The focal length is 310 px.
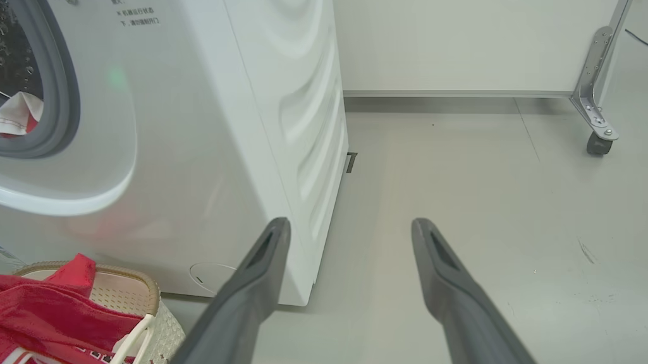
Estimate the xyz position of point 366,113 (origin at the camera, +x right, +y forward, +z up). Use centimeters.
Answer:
(12.3, 97.2, 20.6)

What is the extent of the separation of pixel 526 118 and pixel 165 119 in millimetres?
879

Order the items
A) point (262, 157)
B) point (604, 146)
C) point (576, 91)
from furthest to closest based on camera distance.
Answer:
point (576, 91) > point (604, 146) > point (262, 157)

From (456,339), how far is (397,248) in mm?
508

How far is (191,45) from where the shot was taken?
0.222 metres

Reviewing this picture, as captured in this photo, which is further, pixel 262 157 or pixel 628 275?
pixel 628 275

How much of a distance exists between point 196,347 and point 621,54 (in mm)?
1550

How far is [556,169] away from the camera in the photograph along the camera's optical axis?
0.661 m

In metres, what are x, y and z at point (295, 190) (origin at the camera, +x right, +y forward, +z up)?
(-0.040, 0.408, -0.011)

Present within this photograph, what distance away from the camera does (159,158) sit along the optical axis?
0.294m

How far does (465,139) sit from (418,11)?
1.033 ft

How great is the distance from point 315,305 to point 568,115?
0.826 metres

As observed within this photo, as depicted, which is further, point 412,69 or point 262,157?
point 412,69

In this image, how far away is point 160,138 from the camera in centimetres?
27.7

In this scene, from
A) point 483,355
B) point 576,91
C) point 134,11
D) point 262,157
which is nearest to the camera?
point 483,355

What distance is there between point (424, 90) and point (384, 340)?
65.7 cm

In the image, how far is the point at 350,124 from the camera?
0.937m

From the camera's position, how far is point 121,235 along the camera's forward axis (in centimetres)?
39.7

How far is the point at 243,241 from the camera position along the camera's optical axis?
14.21 inches

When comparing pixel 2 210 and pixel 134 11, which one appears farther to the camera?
pixel 2 210

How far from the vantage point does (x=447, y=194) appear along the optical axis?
2.130 feet

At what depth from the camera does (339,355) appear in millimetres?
419

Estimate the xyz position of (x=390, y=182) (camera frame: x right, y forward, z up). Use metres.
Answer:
(0.146, 0.707, -0.002)
